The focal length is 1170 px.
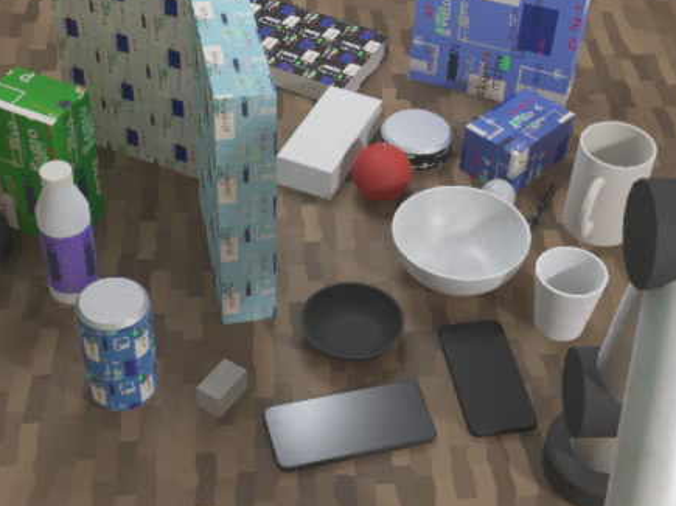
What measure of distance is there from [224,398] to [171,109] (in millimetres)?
371

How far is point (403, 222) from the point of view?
1.264 meters

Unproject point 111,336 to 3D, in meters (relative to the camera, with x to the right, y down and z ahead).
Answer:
(-0.201, 0.074, 1.034)

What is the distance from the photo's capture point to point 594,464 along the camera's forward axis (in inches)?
40.84

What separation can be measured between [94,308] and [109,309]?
1.4 cm

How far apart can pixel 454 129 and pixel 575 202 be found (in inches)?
8.68

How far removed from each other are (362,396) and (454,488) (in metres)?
0.129

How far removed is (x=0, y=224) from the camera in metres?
1.243

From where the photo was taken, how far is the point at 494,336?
1191mm

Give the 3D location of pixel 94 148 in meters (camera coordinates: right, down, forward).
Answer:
(-0.259, -0.111, 1.244)

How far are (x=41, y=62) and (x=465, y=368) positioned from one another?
72.2 centimetres

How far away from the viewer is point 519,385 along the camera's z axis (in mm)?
1144

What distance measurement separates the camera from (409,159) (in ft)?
4.496

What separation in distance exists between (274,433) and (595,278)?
0.365 meters

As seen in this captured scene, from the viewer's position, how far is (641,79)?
154.5cm

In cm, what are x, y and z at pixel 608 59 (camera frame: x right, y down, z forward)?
(36.4, -26.1, 157.6)

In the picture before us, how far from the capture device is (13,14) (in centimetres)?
159.5

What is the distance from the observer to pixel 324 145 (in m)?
1.352
